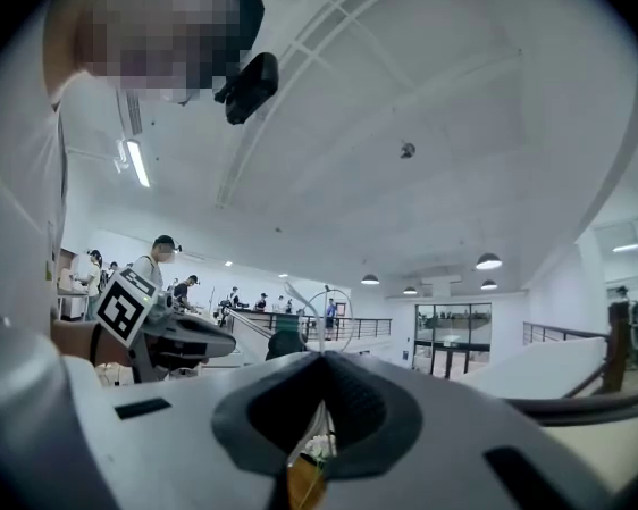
### Could you check which is nearer to the camera, the spot at pixel [317, 156] or the spot at pixel [433, 232]?
The spot at pixel [317, 156].

### Could you check which is nearer to the camera, the spot at pixel [269, 197] or the spot at pixel [260, 212]?
The spot at pixel [269, 197].

### Could you check which is nearer to the camera, the spot at pixel [458, 209] or the spot at pixel [237, 132]?
The spot at pixel [237, 132].

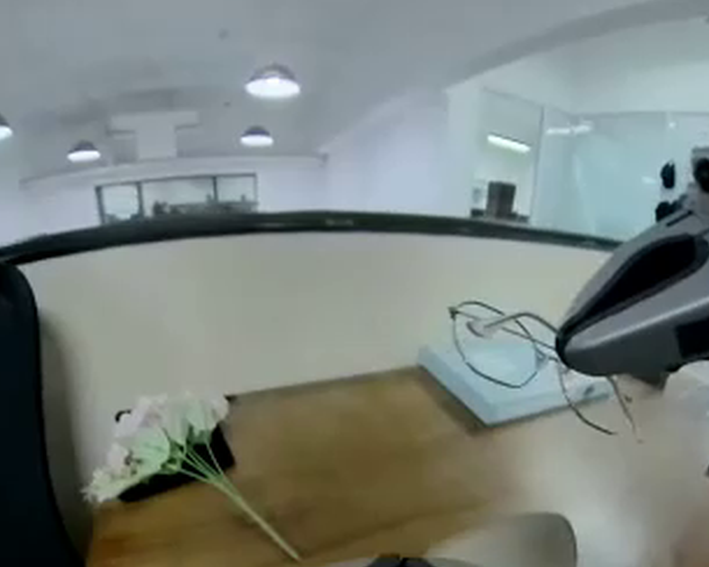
### Could you check which is nearer to the camera, the spot at pixel [284, 298] or the spot at pixel [270, 87]?
The spot at pixel [284, 298].

### Could you check which is nearer to the camera, the spot at pixel [149, 347] or the spot at pixel [493, 214]?
The spot at pixel [149, 347].

### Could you check which is nearer to the camera, the spot at pixel [693, 238] or the spot at pixel [161, 263]?
The spot at pixel [693, 238].

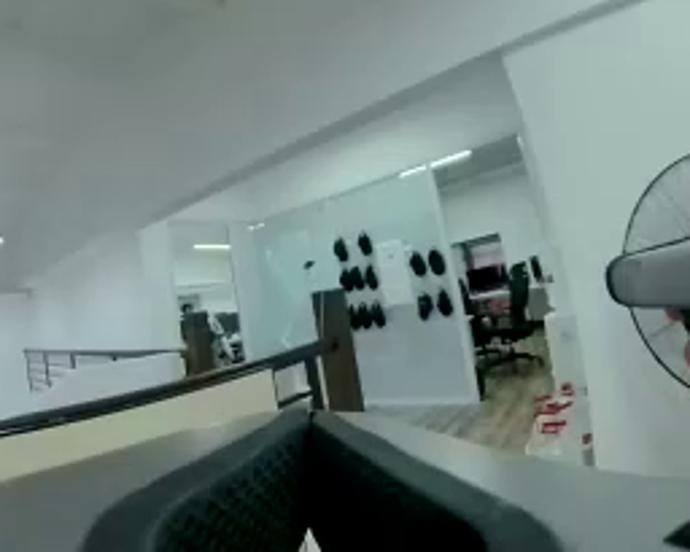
### Could you check which is nearer to the camera, the spot at pixel [181, 200] or the spot at pixel [335, 346]?
The spot at pixel [335, 346].

### Could you check which is nearer to the camera, the spot at pixel [575, 127] or the spot at pixel [338, 106]?
The spot at pixel [575, 127].

### Could you check which is nearer to the camera, the spot at pixel [567, 90] or the spot at pixel [416, 44]?
The spot at pixel [567, 90].

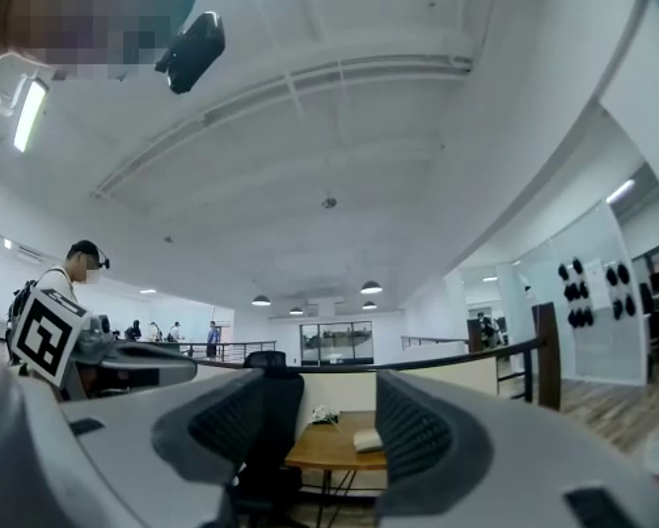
### Could you check which is nearer to the camera, the spot at pixel [288, 201] or the spot at pixel [366, 216]?
The spot at pixel [288, 201].

### Could you check which is nearer to the camera, the spot at pixel [353, 163] or the spot at pixel [274, 249]?
The spot at pixel [353, 163].

### Could you check which is nearer to the camera, the spot at pixel [324, 417] or the spot at pixel [188, 178]?
The spot at pixel [324, 417].

